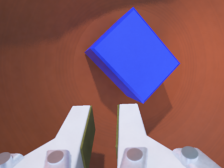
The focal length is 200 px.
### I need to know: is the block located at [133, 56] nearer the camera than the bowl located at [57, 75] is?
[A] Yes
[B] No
[A]

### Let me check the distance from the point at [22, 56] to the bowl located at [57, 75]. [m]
0.021 m.

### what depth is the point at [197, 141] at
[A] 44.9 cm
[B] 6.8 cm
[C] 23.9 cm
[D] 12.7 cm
[D]

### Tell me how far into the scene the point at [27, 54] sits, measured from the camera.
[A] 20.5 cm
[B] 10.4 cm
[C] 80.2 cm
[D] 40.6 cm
[B]

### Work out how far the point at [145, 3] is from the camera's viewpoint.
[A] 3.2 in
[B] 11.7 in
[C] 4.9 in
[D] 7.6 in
[C]

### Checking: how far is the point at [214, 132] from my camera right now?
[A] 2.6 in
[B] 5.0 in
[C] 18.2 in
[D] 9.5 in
[B]

